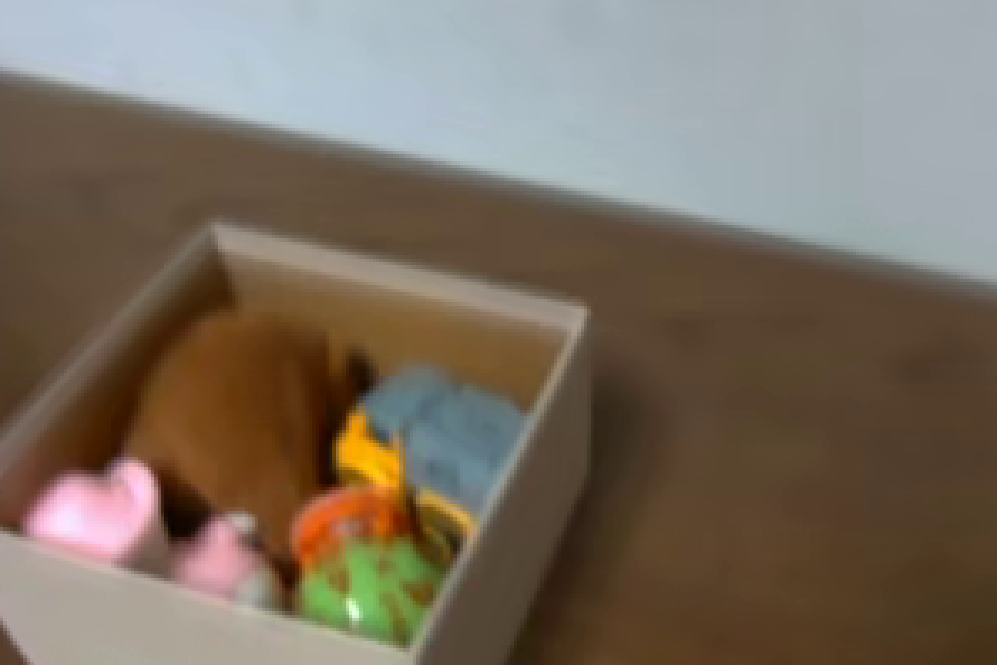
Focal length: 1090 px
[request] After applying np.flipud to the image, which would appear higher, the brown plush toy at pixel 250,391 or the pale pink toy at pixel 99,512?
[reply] the pale pink toy
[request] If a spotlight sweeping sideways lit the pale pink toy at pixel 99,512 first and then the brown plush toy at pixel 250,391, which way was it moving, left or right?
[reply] right
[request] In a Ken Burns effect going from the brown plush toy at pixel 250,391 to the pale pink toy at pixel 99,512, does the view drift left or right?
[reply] left
